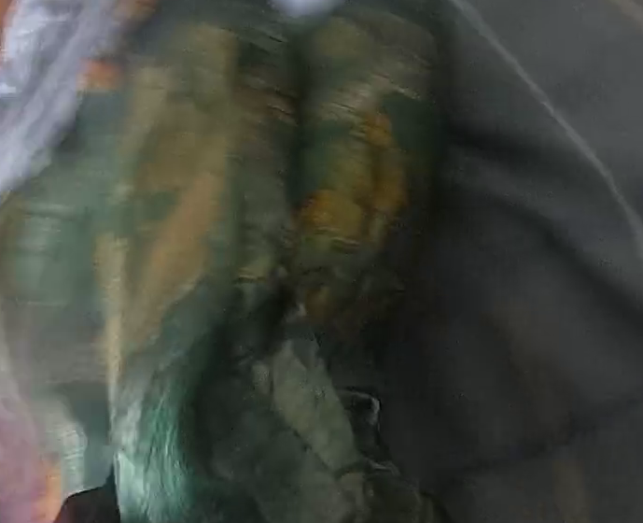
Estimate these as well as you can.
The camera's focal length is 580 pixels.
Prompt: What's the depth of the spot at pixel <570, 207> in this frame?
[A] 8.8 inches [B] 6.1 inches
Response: [B]

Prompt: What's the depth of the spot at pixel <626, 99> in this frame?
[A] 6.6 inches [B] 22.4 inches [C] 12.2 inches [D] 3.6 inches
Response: [A]

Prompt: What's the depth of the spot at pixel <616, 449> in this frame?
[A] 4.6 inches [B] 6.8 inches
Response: [A]

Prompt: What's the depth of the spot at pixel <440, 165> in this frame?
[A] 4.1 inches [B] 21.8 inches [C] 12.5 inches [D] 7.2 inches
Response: [D]

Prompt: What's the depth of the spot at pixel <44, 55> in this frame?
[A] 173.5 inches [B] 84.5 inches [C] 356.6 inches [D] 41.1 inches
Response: [D]

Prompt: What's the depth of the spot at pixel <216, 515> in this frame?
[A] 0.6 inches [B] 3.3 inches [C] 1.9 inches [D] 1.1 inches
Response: [B]

